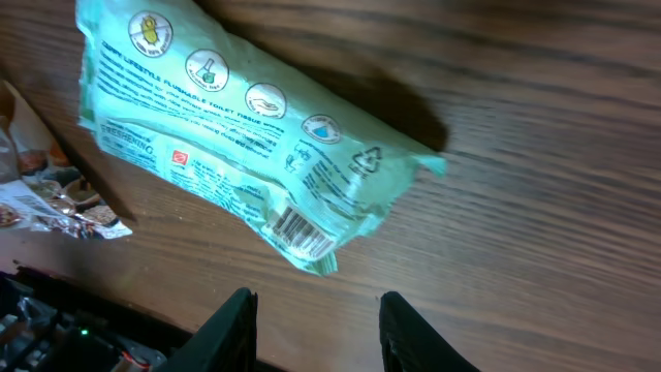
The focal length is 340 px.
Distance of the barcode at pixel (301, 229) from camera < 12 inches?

yes

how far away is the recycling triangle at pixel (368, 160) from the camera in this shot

Roughly 4.0 inches from the viewpoint.

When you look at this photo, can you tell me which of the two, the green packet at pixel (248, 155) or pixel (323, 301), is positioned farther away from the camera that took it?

Pixel (323, 301) is the more distant one.

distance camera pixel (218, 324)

Approximately 2.8 inches.

